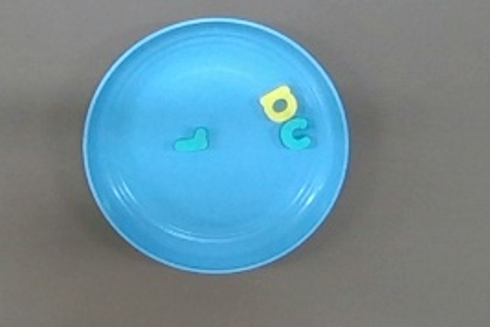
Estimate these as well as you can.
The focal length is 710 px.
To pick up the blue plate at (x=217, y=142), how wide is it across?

Around 19.7 cm

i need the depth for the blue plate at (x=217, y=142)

Around 54.7 cm

